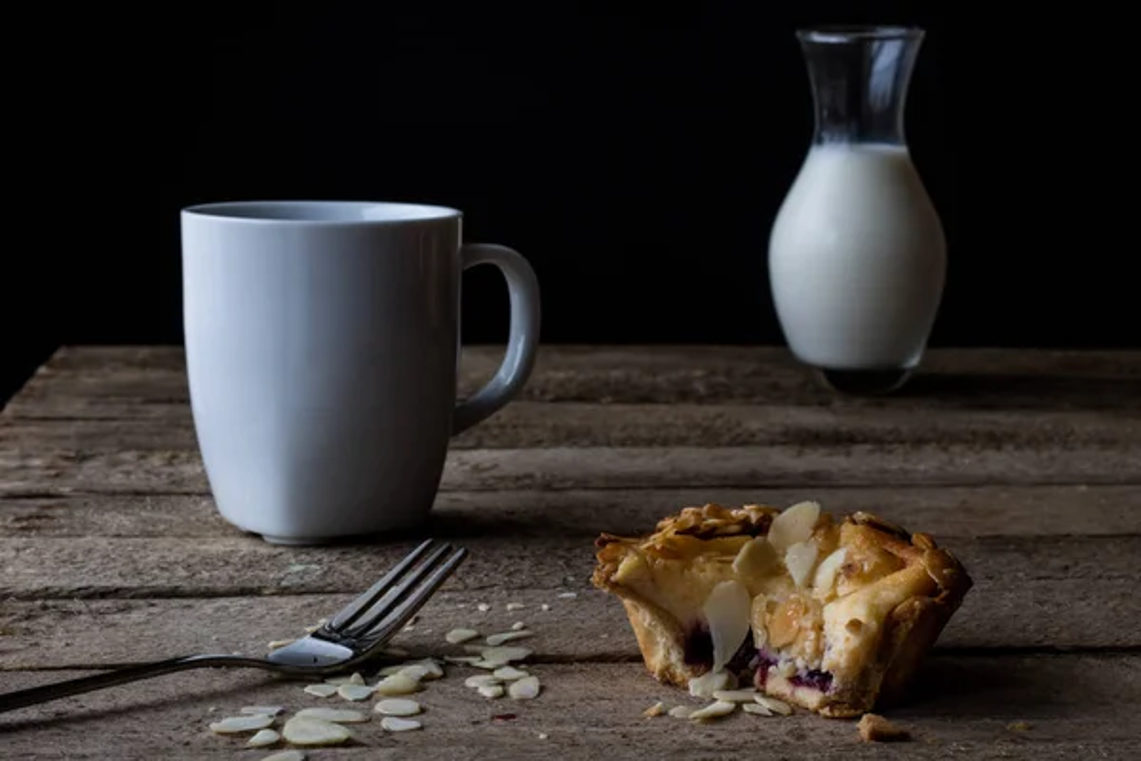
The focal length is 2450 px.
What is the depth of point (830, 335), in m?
0.954
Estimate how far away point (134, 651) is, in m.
0.619
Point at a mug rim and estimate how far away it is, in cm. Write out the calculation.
Location: (322, 212)
Opposite edges: (181, 210), (461, 214)
Size in pixels = sqrt((461 - 181)**2 + (214 - 210)**2) = 280 px
Real size ~ 8.6 cm
Depth = focal length * real size / size in pixels = 2450 * 8.6 / 280 = 75.2 cm
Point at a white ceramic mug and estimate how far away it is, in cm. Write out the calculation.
Location: (333, 358)
Opposite edges: (291, 541), (371, 202)
Size in pixels = sqrt((371 - 291)**2 + (541 - 202)**2) = 348 px
Real size ~ 10.0 cm
Depth = focal length * real size / size in pixels = 2450 * 10.0 / 348 = 70.4 cm
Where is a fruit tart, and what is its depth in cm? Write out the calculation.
Location: (782, 602)
Opposite edges: (592, 579), (949, 617)
Size in pixels = sqrt((949 - 592)**2 + (617 - 579)**2) = 359 px
Real size ~ 8.9 cm
Depth = focal length * real size / size in pixels = 2450 * 8.9 / 359 = 60.7 cm
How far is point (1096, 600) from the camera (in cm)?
66.8
